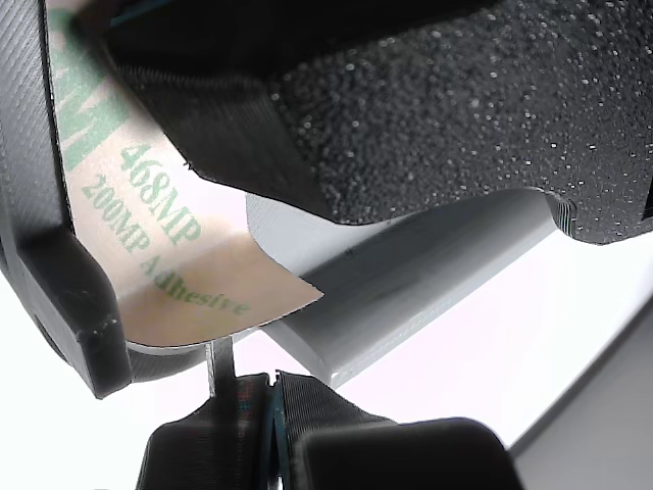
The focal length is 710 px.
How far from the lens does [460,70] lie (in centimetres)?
6.3

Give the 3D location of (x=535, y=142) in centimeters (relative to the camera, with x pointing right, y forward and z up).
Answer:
(2.2, 7.5, 1.3)

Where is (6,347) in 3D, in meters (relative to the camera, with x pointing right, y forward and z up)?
(-0.076, 0.143, -0.020)

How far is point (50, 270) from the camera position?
0.278ft

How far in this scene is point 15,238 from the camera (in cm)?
8.7

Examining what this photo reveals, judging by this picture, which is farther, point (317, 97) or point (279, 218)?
point (279, 218)

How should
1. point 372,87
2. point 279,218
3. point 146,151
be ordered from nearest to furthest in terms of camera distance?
point 372,87 < point 146,151 < point 279,218

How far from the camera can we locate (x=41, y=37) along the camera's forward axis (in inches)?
2.91

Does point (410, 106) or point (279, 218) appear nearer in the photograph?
point (410, 106)

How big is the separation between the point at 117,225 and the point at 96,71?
0.026m

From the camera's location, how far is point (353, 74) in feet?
0.201

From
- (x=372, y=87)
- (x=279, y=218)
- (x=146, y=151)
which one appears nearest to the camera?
(x=372, y=87)

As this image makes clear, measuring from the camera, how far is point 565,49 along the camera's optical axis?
0.062 m

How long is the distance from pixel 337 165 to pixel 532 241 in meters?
0.105

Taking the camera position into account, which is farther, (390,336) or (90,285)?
(390,336)

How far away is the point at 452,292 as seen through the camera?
14.7cm

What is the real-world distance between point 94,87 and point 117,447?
13.7 cm

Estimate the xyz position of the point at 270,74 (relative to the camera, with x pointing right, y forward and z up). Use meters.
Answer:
(-0.006, 0.061, 0.017)

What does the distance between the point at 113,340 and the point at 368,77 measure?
45 mm

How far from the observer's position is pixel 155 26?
69 millimetres

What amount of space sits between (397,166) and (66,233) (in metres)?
0.047

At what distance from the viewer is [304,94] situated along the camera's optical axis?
0.062 metres

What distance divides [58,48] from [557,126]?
0.059m
